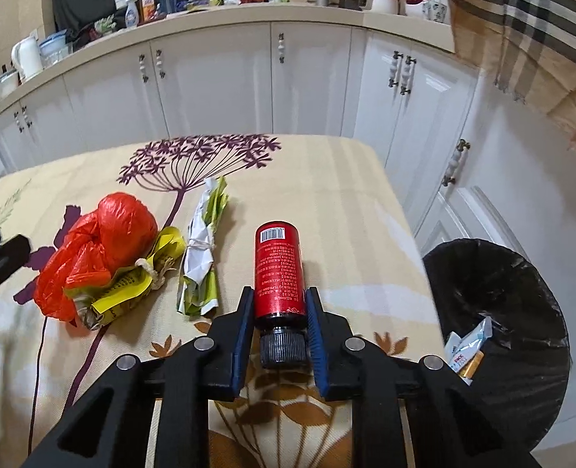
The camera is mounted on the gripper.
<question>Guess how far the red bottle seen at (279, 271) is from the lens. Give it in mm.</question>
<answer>114 mm</answer>
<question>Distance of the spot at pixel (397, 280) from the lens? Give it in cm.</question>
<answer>14.4 cm</answer>
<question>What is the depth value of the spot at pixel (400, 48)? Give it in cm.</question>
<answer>54.0 cm</answer>
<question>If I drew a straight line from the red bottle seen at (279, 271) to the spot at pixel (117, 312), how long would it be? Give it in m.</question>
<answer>0.097 m</answer>
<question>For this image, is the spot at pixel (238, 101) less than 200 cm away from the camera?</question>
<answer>Yep</answer>
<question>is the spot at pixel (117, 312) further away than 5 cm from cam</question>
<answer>Yep</answer>
